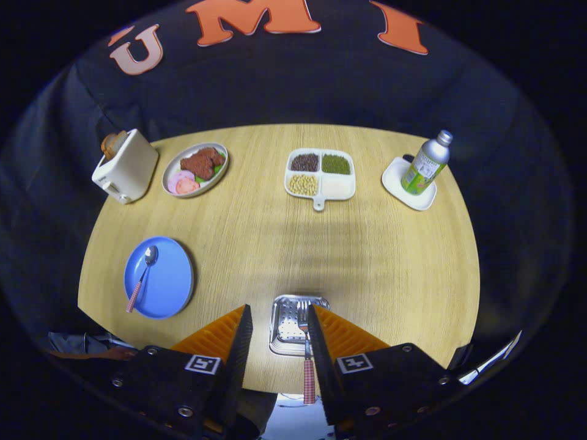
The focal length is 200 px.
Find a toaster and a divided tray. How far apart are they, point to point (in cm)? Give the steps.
Toaster: pixel (125, 168), depth ~ 39.5 cm
Divided tray: pixel (320, 173), depth ~ 41.5 cm
Offset across the image ~ 50.3 cm
Depth offset = 41.5 - 39.5 = 2.0 cm
Total distance = sqrt(offset across the image**2 + depth offset**2) = sqrt(50.3**2 + 2.0**2) = 50.3 cm
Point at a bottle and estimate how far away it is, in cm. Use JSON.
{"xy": [425, 164], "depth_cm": 27.6}
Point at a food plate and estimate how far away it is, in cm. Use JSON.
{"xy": [195, 169], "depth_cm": 47.5}
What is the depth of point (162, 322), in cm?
32.8
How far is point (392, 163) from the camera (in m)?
0.415
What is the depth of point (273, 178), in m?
0.446
